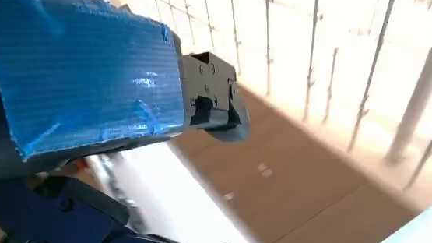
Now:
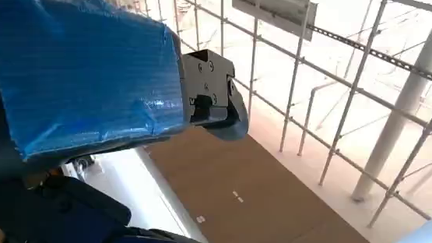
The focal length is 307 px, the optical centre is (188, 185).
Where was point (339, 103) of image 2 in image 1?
[365, 60]
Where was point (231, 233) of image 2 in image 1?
[260, 208]
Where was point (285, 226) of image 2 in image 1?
[315, 196]
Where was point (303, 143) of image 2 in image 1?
[329, 109]
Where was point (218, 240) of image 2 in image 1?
[247, 216]
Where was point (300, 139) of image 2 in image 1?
[324, 104]
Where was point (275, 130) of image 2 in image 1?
[296, 98]
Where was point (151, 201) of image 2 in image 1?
[177, 184]
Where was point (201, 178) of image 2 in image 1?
[225, 156]
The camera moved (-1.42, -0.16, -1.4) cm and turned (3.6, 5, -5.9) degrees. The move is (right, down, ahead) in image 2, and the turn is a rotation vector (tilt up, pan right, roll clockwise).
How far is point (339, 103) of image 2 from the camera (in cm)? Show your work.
Match in image 1: (365, 60)
Lens distortion: small
With the camera's turn undone = (365, 60) rotated by (-3.6, -5, 5.9) degrees = (338, 103)
Disparity in x = 338 - 339 = -1 px, too small to triangulate
Depth by eye ≈ 270.1 cm
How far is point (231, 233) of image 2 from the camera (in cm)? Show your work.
Match in image 1: (260, 208)
Lens distortion: small
With the camera's turn undone = (260, 208) rotated by (-3.6, -5, 5.9) degrees = (229, 233)
Disparity in x = 229 - 231 = -2 px, too small to triangulate
Depth by eye ≈ 209.8 cm
